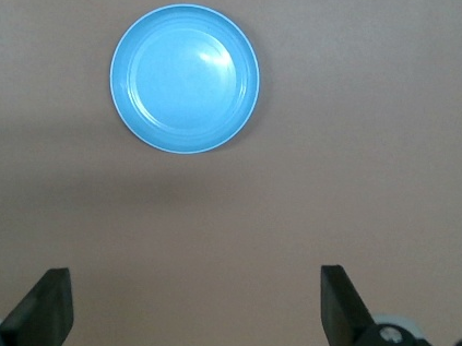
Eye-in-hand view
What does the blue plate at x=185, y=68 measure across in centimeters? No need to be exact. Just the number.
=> 20
